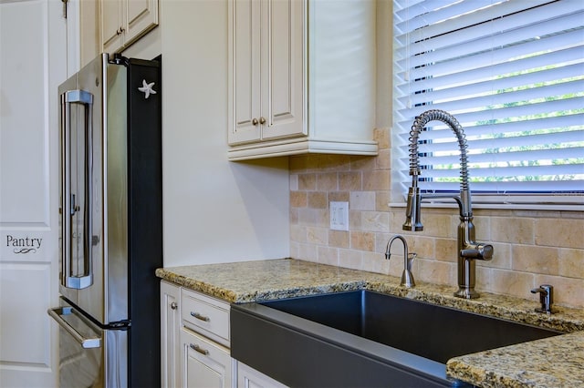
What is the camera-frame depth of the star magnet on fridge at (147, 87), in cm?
204.6
